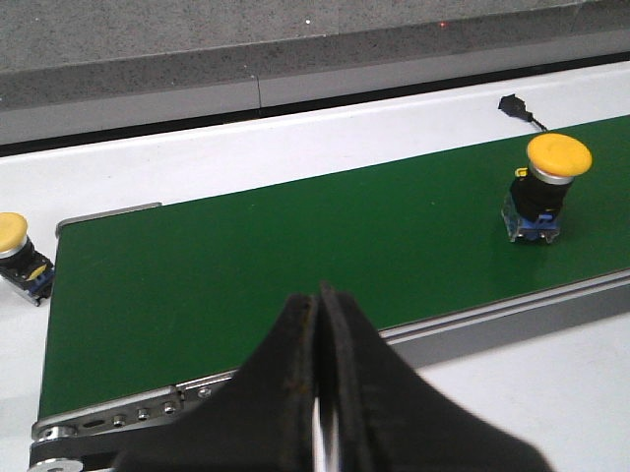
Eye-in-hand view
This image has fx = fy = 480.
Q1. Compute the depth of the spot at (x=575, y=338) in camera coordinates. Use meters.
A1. Roughly 0.372 m

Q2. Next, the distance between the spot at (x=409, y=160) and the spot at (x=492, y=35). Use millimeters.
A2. Roughly 247 mm

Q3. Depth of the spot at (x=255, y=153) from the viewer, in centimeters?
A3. Roughly 52.0 cm

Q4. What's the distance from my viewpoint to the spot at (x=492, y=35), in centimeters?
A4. Roughly 55.4 cm

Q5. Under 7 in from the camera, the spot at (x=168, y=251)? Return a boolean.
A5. False

